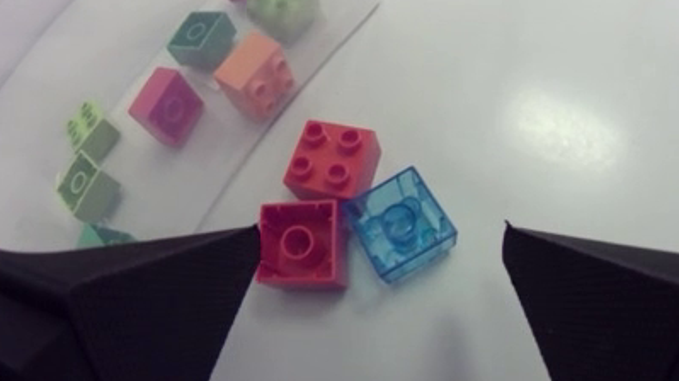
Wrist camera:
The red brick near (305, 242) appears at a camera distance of 15.2 centimeters.
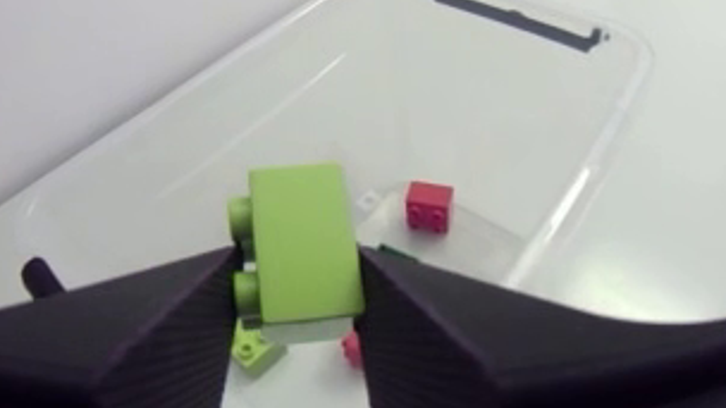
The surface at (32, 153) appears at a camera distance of 47.0 centimeters.
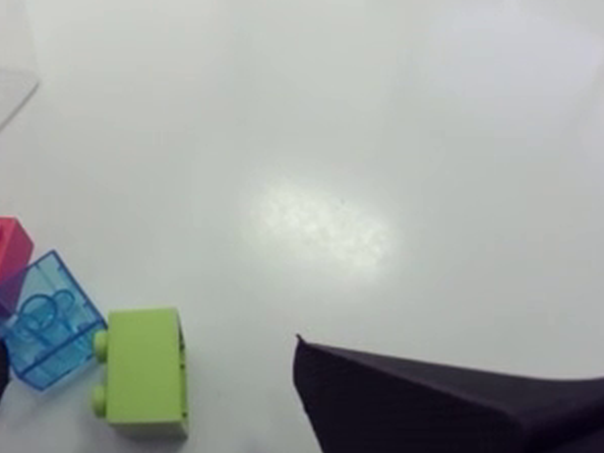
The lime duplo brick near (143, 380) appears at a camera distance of 10.7 centimeters.
